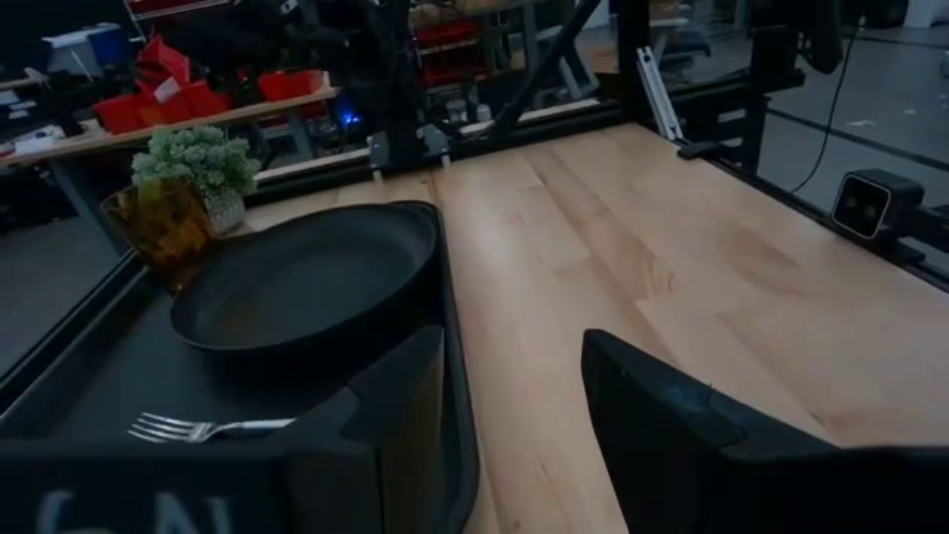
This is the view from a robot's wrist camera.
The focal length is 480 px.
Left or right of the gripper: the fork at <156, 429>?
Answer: left
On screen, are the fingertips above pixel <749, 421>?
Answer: yes
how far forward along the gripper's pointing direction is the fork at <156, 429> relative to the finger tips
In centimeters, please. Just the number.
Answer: 20.5
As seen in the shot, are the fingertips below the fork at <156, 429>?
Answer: no
